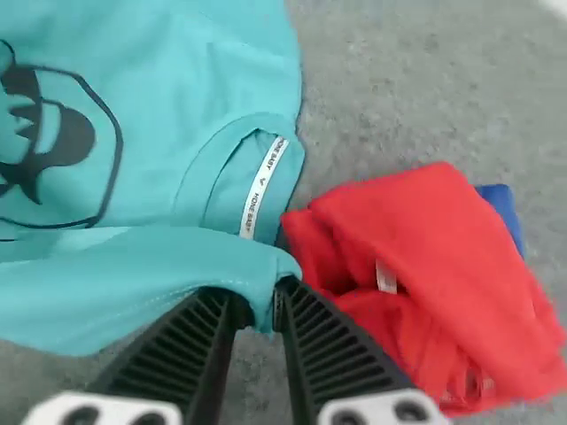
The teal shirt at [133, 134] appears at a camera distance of 24.6cm.
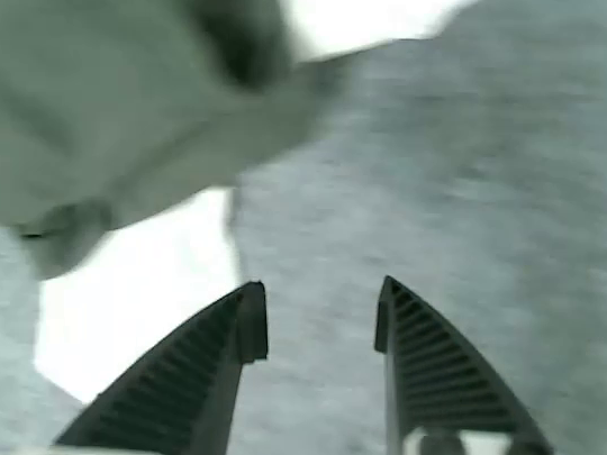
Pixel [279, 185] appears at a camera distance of 21.9cm.
